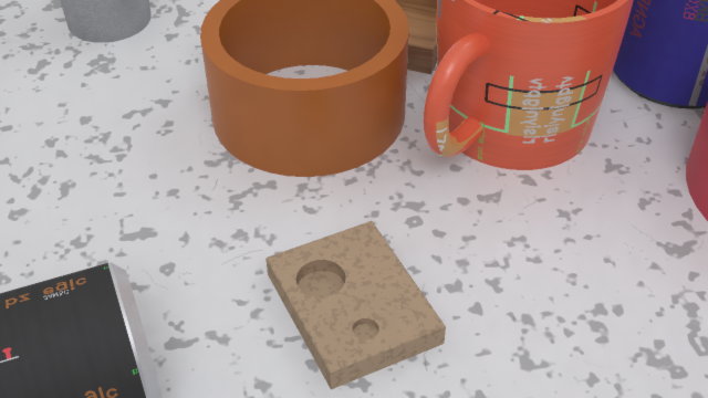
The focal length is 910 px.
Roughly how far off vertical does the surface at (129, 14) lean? approx. 1°
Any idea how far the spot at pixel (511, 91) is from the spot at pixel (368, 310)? approx. 4.3 inches
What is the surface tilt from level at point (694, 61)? approx. 90°
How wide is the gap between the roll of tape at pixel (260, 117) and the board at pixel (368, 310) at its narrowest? approx. 1.7 inches
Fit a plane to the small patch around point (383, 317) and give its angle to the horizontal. approx. 1°
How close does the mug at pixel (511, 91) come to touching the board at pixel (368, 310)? approx. 1.5 inches
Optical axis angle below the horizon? approx. 44°
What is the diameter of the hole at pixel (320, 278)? approx. 0.7 inches
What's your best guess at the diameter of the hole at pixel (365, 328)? approx. 0.4 inches
